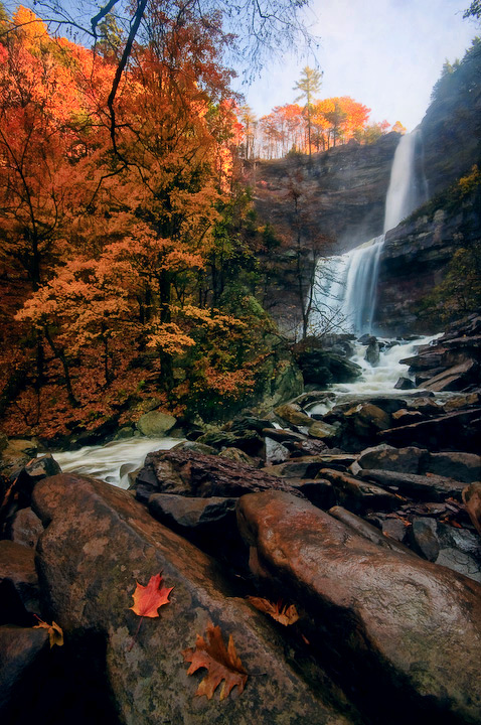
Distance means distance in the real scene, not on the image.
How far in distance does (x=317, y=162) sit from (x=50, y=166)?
155 feet

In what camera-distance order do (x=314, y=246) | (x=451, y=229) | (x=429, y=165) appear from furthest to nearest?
1. (x=429, y=165)
2. (x=451, y=229)
3. (x=314, y=246)

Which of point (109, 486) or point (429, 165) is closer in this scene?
point (109, 486)

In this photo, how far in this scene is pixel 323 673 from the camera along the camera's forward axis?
1.70 metres

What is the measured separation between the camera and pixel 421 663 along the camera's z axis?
4.99ft

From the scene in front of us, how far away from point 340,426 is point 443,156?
43069 mm

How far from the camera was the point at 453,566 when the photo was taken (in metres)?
3.10

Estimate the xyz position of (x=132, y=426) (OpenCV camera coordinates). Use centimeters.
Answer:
(-330, 195, 900)

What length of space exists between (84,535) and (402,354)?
19.4 meters

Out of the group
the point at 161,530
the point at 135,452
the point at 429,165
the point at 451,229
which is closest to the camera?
the point at 161,530

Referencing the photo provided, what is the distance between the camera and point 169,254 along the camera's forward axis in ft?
27.5

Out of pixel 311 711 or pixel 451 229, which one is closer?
pixel 311 711

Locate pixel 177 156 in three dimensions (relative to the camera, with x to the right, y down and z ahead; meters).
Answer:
(-1.77, -5.80, 8.32)

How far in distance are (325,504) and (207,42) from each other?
6.78 metres

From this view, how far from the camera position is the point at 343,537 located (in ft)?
7.80

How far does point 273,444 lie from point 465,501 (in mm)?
3411

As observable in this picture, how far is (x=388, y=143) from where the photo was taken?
140ft

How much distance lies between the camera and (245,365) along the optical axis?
11266 mm

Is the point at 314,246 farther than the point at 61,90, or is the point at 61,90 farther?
the point at 314,246

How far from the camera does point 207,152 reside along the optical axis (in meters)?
9.03

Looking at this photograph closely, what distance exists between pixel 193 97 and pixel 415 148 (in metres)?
45.1

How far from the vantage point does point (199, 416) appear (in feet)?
31.8

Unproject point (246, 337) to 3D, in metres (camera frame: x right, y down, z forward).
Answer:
(0.22, -0.99, 11.82)
